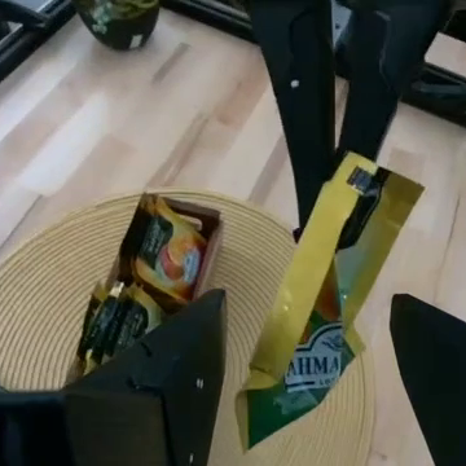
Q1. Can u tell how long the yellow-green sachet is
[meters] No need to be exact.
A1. 0.07

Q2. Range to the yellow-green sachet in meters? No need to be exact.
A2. 0.10

